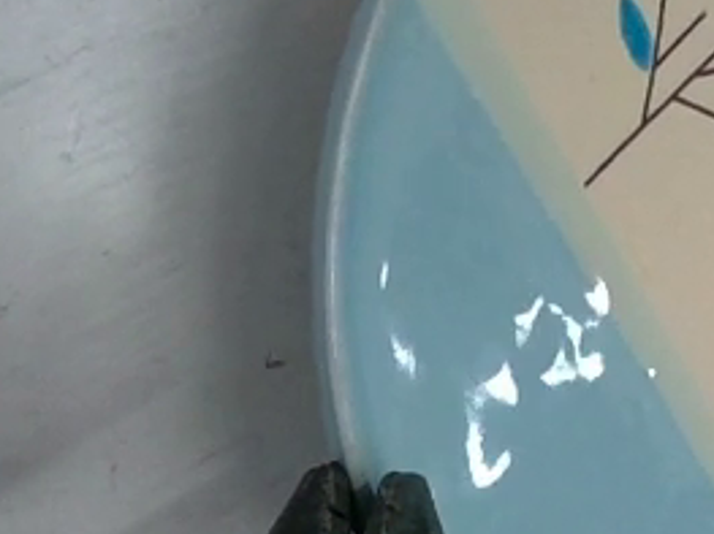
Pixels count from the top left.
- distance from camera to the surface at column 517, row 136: 18.2 centimeters
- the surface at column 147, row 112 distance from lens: 16.7 centimeters
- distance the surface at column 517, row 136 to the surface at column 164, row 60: 5.9 centimeters
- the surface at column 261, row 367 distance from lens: 18.7 centimeters
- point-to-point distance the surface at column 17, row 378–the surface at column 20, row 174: 3.2 centimeters
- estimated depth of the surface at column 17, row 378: 16.9 centimeters
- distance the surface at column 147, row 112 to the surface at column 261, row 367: 4.8 centimeters
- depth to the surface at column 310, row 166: 18.1 centimeters
